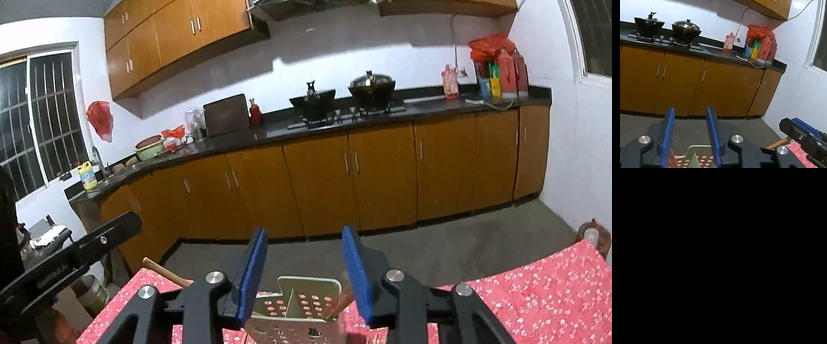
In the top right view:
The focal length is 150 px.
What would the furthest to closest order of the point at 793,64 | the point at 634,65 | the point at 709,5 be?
the point at 793,64, the point at 709,5, the point at 634,65

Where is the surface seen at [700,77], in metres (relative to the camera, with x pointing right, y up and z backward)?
(-0.218, 0.061, -1.449)

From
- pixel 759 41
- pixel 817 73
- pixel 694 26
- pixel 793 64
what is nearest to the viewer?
pixel 694 26

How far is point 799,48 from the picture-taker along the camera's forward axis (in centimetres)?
178.9

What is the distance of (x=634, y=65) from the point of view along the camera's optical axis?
3.629ft

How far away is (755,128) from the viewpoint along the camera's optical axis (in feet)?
6.36

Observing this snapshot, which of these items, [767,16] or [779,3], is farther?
[767,16]

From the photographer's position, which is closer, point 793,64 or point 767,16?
point 793,64

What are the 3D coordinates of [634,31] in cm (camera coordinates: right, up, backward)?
(-91.6, 54.8, -131.6)

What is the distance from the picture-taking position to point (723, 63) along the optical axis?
4.904 ft

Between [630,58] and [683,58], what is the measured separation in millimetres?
460

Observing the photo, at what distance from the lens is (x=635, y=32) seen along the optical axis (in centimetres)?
131.3

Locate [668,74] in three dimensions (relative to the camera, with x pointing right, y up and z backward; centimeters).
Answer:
(-48.4, 8.3, -128.9)

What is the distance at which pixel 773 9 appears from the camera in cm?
176.0

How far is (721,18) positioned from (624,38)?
1.27 m

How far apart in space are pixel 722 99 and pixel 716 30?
2.966ft

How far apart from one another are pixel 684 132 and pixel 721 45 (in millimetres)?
1225

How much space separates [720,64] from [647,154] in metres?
1.44

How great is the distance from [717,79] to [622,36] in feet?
3.27

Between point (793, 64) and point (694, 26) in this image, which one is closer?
point (694, 26)

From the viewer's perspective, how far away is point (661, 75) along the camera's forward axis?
1265 millimetres

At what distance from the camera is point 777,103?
203.1 cm

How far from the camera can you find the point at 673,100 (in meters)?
1.43
